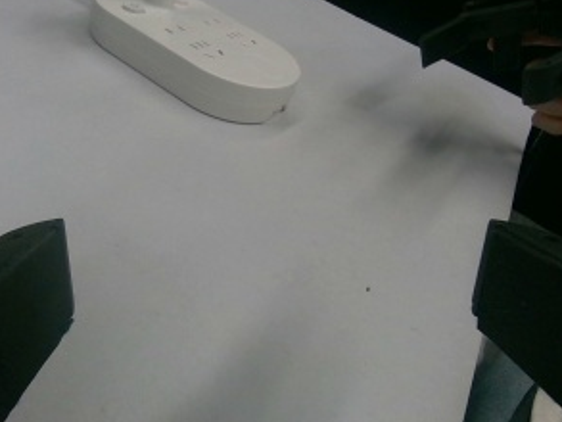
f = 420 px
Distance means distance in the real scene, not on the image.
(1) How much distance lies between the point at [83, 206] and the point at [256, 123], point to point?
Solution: ~14.0 cm
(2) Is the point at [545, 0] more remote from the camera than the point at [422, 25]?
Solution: No
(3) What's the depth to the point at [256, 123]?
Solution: ~29.5 cm
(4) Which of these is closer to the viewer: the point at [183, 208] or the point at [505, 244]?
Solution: The point at [505, 244]
